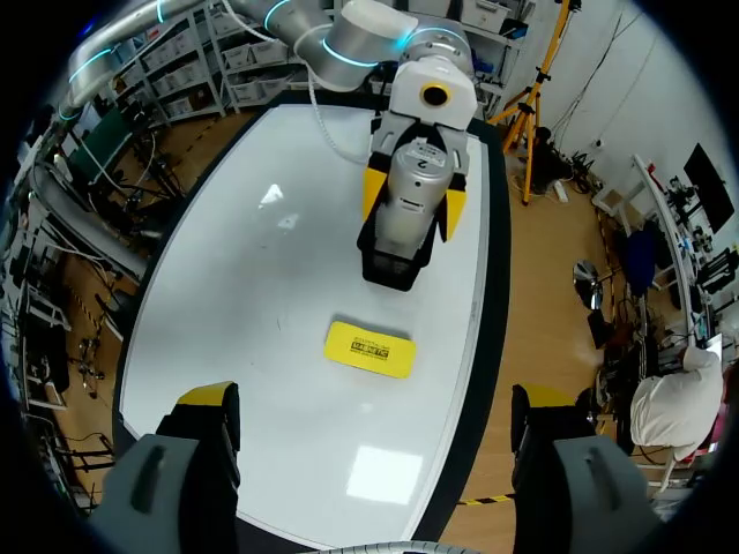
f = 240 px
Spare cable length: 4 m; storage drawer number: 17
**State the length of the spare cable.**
4 m

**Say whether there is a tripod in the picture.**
Yes, there is.

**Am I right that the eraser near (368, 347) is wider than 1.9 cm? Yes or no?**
yes

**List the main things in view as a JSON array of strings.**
["robot arm with glowing blue rings", "gripper with yellow and black fingers", "white-topped table with a dark edge", "yellow block with dark printing", "orange tripod", "shelves with bins", "wooden-looking floor", "person in a white top", "white cable"]

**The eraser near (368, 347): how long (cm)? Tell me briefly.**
11.0 cm or so.

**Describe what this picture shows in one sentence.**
A fisheye view from between two dark gripper fingers shows a white-topped table with a yellow block on it and another robot arm reaching over it, in a cluttered workshop or lab.

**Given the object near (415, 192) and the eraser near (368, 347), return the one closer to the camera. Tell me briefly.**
The object near (415, 192) is nearer the lens.

